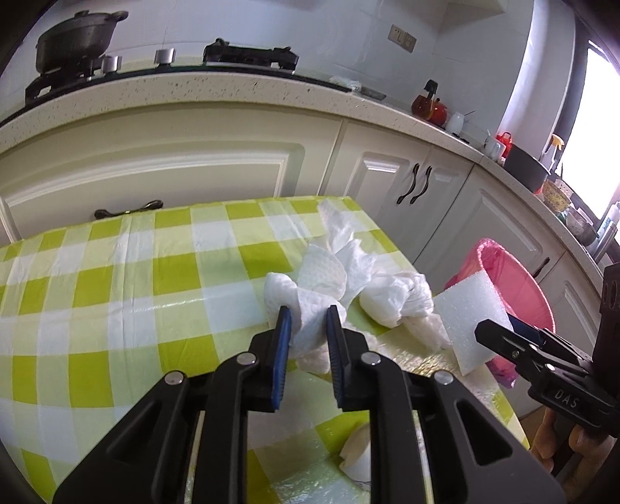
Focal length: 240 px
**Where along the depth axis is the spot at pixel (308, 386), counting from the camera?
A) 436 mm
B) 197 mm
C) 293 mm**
B

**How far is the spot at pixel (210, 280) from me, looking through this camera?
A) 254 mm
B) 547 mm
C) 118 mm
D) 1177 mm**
A

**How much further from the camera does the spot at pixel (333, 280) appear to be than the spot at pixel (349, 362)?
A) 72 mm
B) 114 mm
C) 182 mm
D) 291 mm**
A

